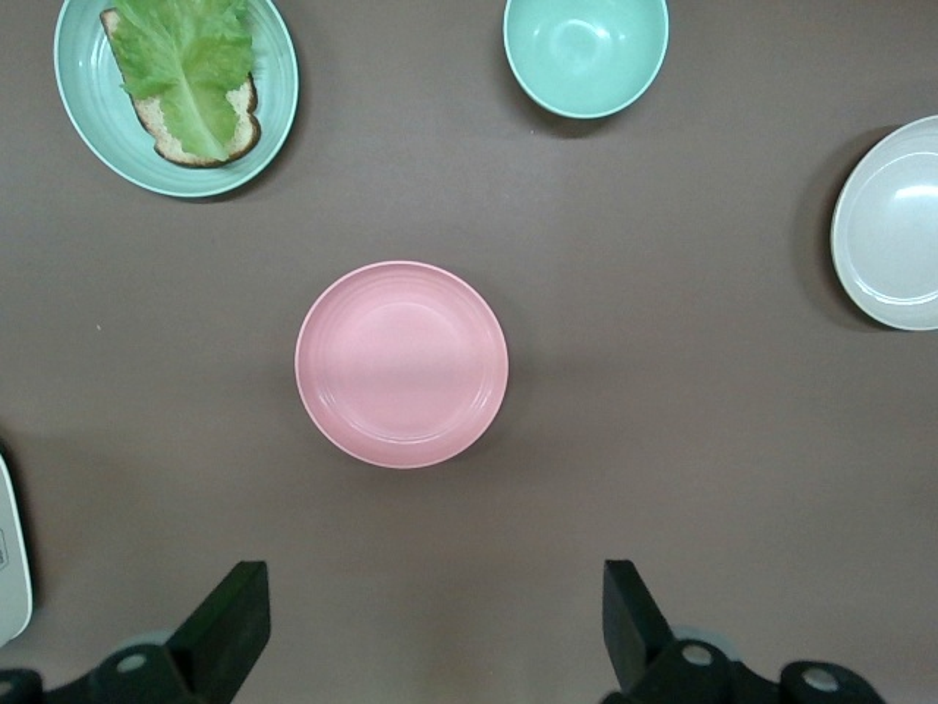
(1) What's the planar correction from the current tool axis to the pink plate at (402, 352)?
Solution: 2.3 inches left and 1.3 inches up
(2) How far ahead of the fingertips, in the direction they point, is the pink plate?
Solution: 15.5 inches
